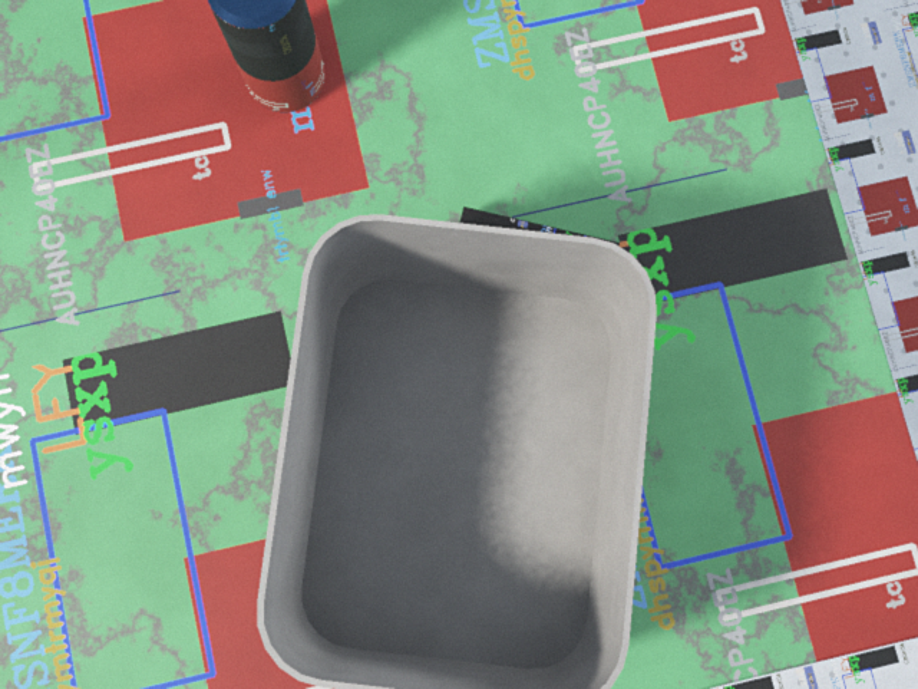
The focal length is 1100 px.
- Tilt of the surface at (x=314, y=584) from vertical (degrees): 90
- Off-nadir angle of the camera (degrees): 9
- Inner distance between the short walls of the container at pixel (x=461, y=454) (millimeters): 234
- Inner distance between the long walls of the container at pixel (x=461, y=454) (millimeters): 178
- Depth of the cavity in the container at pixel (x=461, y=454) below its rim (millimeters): 141
